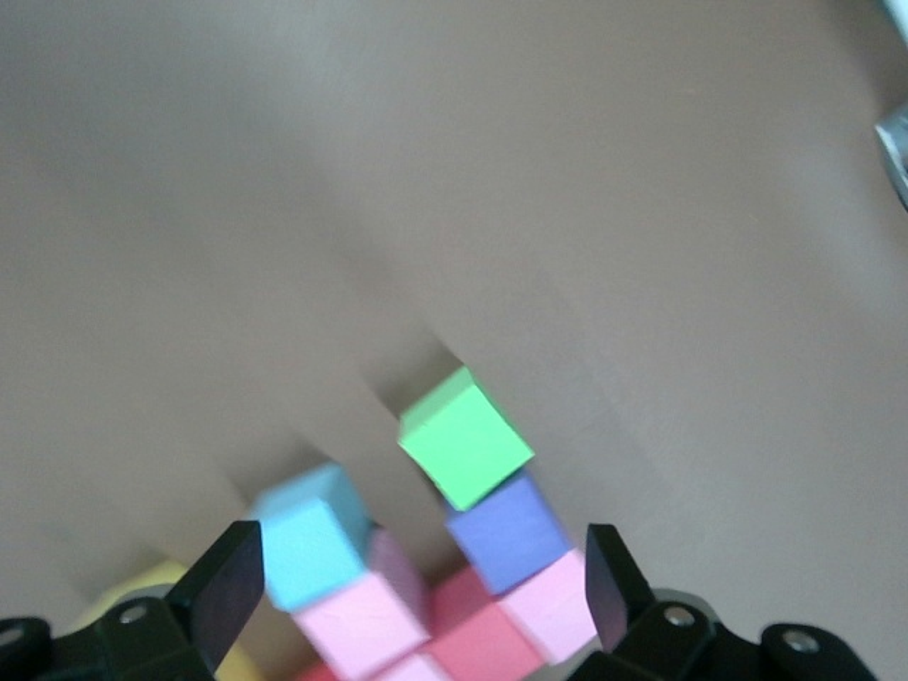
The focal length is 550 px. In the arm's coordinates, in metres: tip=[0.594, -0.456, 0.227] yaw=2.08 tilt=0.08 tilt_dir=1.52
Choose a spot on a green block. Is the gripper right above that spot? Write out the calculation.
Green block: pixel (466, 436)
Spot straight below the gripper: (422, 404)
Gap right in the image ≈ 0.026 m
Gap up in the image ≈ -0.013 m
Image right, in the arm's axes = (cos(yaw), sin(yaw)) = (cos(2.08), sin(2.08)) = (-0.487, 0.873)
Image up, in the arm's axes = (-sin(yaw), cos(yaw)) = (-0.873, -0.487)
Move = gap right * image right + gap up * image up = 0.026 * (-0.487, 0.873) + (-0.013) * (-0.873, -0.487) = (-0.001, 0.029) m
Goal = tip + move = (0.594, -0.456) + (-0.001, 0.029) = (0.593, -0.427) m
Length of the move = sqrt((-0.001)^2 + 0.029^2) = 0.029 m
Lined up (within 0.02 m)? 0.029 >= 0.02, so no
